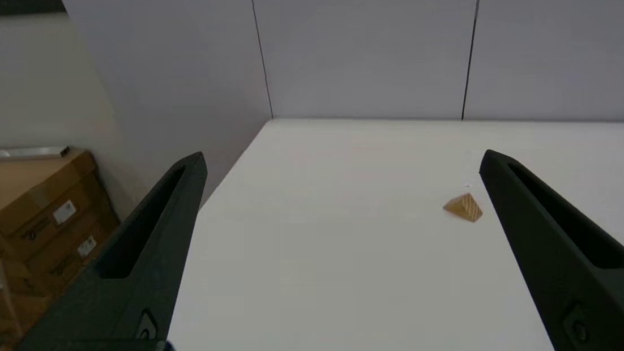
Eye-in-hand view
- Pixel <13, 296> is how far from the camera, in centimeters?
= 104.5
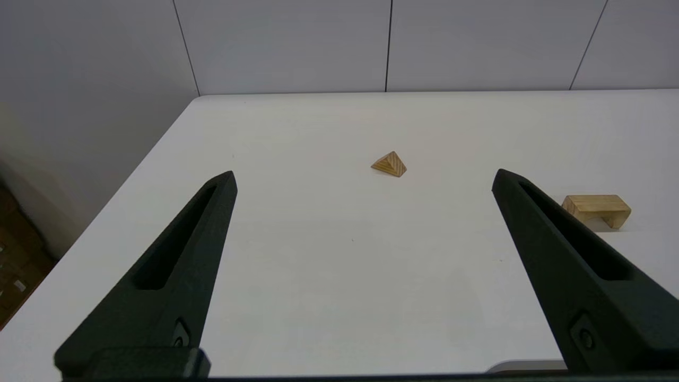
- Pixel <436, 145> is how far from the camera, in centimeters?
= 55.1
